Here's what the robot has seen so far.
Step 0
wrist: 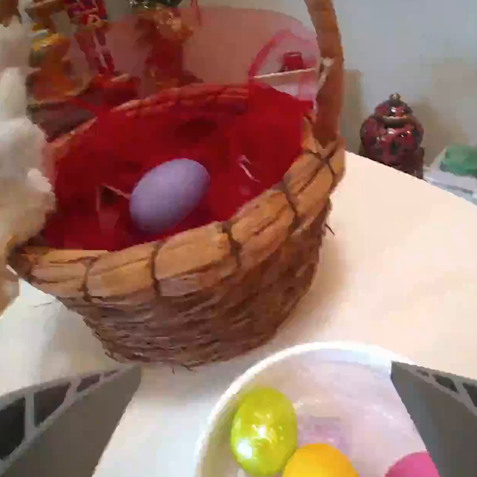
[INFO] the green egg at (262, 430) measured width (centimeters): 3.4
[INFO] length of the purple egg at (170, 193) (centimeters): 5.3
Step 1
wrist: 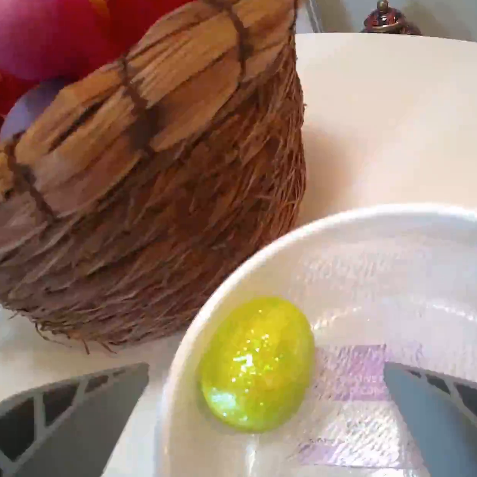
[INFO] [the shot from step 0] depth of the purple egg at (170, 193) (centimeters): 21.2
